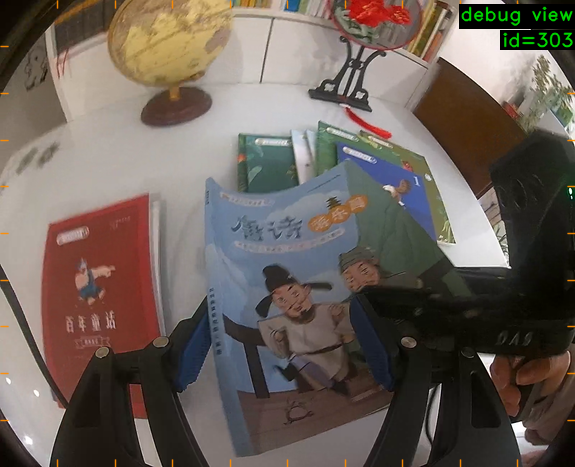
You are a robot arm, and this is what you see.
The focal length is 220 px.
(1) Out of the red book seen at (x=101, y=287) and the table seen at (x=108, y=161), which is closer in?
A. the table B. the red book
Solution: B. the red book
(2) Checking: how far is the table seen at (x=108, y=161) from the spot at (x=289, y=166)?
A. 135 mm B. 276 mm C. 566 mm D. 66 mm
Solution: B. 276 mm
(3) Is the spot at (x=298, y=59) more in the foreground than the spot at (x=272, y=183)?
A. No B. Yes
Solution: A. No
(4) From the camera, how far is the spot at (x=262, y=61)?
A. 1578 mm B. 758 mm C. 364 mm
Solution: C. 364 mm
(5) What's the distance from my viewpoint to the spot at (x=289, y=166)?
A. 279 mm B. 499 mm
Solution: A. 279 mm
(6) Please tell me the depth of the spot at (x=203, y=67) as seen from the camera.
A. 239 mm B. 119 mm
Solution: A. 239 mm
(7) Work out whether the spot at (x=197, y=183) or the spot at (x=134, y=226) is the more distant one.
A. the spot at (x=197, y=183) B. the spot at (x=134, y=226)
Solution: A. the spot at (x=197, y=183)
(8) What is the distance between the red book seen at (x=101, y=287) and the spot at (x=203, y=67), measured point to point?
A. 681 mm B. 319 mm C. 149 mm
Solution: B. 319 mm
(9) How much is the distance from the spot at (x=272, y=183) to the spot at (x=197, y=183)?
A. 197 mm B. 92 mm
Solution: B. 92 mm
